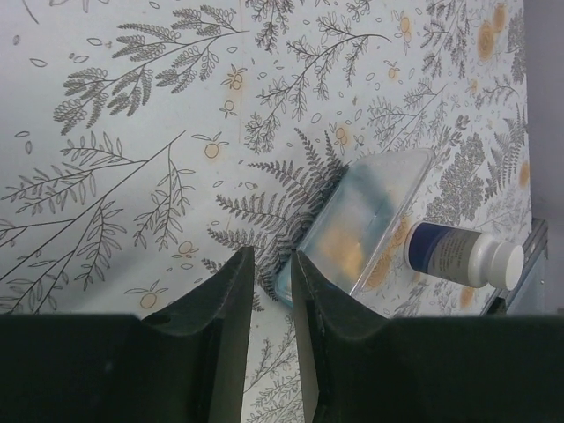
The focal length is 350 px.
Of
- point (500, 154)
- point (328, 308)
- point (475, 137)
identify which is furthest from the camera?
point (500, 154)

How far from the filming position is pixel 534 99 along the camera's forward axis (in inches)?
19.34

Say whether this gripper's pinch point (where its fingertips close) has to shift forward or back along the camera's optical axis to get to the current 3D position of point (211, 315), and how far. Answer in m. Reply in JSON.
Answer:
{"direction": "back", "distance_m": 0.073}

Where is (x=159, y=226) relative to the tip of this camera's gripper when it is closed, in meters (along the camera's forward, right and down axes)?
(0.032, -0.059, -0.012)

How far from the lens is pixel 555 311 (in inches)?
27.19

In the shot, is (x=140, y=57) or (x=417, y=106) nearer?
(x=140, y=57)

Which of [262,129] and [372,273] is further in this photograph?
[372,273]

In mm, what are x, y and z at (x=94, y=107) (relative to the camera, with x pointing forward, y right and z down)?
(154, -81, -48)

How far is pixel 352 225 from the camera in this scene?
0.838 ft

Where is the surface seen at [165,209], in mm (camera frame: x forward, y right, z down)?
(181, -58, -3)

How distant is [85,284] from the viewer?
163 millimetres

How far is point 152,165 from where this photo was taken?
0.173 m

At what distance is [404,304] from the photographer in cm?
35.0

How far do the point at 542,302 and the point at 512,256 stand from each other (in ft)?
1.858

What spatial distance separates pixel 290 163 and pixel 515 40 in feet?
1.271

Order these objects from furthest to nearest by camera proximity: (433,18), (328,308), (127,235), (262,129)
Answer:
1. (433,18)
2. (262,129)
3. (127,235)
4. (328,308)

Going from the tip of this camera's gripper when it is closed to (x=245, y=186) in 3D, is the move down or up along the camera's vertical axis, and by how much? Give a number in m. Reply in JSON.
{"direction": "up", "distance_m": 0.035}

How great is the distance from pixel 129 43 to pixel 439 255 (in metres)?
0.283

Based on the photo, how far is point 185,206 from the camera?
18.8cm

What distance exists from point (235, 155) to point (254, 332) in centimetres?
11.8

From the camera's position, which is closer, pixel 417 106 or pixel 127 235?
pixel 127 235

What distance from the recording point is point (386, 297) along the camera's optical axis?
327mm

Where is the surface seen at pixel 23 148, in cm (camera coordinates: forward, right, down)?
(14.0, -10.3, -2.7)

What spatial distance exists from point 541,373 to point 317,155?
22.0 centimetres

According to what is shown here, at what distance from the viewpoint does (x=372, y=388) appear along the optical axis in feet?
0.120

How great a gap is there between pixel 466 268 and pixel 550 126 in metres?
0.370

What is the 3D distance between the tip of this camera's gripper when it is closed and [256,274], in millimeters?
80
